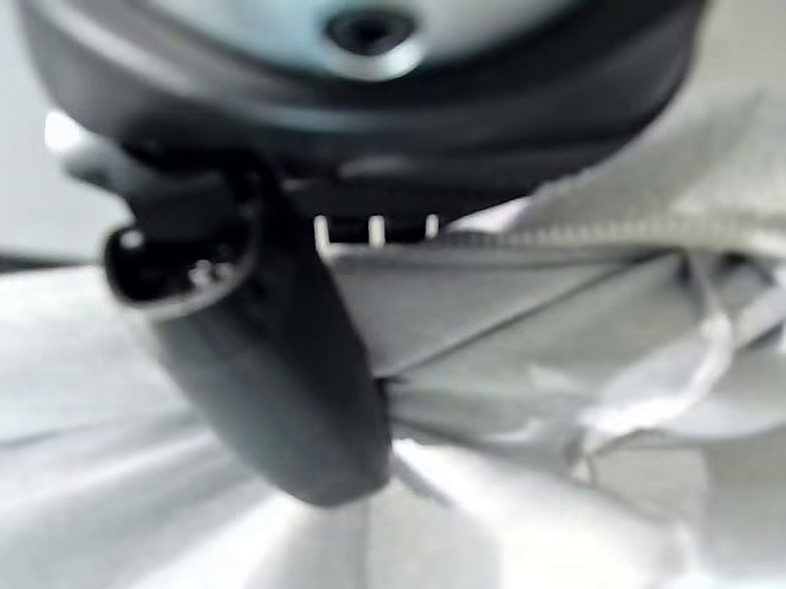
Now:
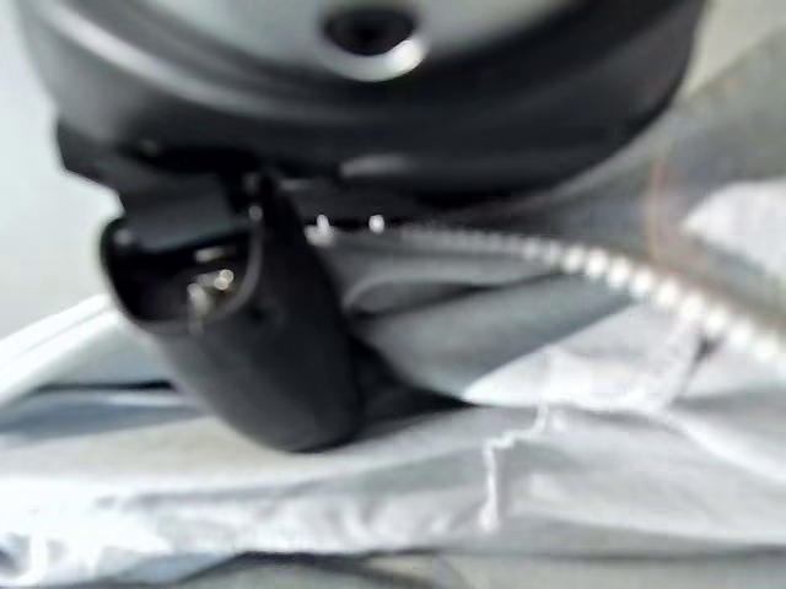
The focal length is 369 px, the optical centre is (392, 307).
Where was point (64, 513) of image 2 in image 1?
out of view
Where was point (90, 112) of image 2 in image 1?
on the gripper
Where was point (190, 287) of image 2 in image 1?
on the gripper
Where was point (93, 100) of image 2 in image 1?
on the gripper
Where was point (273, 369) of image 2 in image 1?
on the gripper
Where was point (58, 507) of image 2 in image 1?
out of view
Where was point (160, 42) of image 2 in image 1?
on the gripper
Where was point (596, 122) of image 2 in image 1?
on the gripper
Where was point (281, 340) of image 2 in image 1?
on the gripper
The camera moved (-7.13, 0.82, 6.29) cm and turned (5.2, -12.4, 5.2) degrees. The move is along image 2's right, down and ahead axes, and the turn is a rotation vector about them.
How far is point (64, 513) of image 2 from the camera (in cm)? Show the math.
Same point in image 1: out of view, so can't triangulate
Depth by eye ≈ 11.6 cm
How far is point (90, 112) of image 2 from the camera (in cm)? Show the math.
Same point in image 1: it moves with the camera, so can't triangulate
Depth by eye ≈ 4.8 cm
